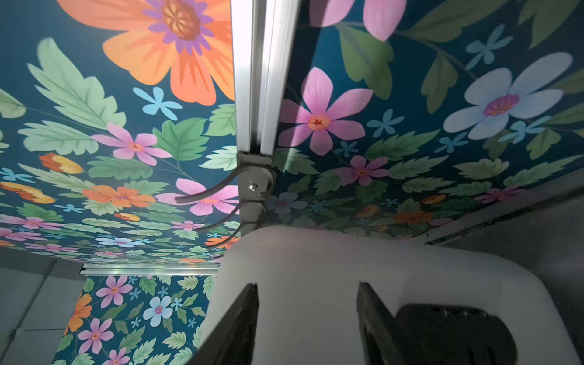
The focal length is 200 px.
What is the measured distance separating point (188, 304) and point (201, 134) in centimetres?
79.2

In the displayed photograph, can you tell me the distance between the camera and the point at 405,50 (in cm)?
15.2

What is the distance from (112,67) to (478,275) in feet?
1.062

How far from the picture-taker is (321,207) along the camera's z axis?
38.1 cm

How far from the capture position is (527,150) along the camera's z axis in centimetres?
24.4

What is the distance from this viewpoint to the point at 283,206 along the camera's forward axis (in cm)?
37.3

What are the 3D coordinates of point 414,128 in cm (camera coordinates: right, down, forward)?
(11.6, -4.8, 21.7)

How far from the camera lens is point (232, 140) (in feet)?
0.733

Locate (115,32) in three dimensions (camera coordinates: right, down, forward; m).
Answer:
(-0.125, -0.089, 0.134)

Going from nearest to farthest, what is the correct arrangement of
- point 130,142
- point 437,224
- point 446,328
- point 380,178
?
point 446,328 → point 130,142 → point 380,178 → point 437,224

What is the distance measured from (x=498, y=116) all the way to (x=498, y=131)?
2.6cm

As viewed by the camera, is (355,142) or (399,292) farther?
(355,142)

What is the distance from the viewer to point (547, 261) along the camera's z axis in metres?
0.273

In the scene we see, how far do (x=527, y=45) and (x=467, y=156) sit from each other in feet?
0.432

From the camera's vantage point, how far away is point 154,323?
0.704 m

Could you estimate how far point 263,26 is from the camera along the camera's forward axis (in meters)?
0.110

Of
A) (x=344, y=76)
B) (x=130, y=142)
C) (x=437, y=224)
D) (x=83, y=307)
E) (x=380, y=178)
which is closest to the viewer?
(x=344, y=76)

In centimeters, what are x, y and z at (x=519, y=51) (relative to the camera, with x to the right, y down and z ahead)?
(16.1, -8.8, 15.3)

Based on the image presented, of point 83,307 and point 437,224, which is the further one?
point 83,307

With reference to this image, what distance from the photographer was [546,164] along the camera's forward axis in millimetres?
267

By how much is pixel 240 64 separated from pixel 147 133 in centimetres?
15.3

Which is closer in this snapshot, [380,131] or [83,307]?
[380,131]

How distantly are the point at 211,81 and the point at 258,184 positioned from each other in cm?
10.1
